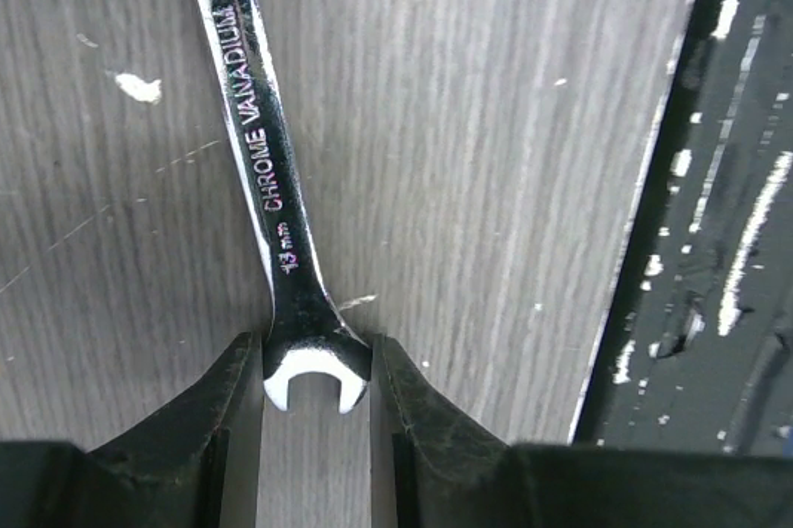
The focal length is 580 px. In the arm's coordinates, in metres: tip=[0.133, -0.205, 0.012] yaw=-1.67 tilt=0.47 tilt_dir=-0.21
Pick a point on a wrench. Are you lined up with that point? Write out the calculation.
Wrench: at (311, 338)
Where the gripper would land: (310, 347)
Offset right in the picture ≈ 0.000 m
Offset up in the picture ≈ 0.005 m
Picture right, in the arm's axes = (cos(yaw), sin(yaw)) = (cos(-1.67), sin(-1.67)) = (-0.099, -0.995)
Picture up, in the arm's axes = (-sin(yaw), cos(yaw)) = (0.995, -0.099)
Move = offset right × picture right + offset up × picture up = 0.000 × (-0.099, -0.995) + 0.005 × (0.995, -0.099) = (0.005, 0.000) m
New position = tip + move = (0.133, -0.205) + (0.005, 0.000) = (0.138, -0.205) m
Length of the move = √(0.005² + 0.000²) = 0.005 m
Lined up (within 0.02 m)? 0.005 < 0.02, so yes
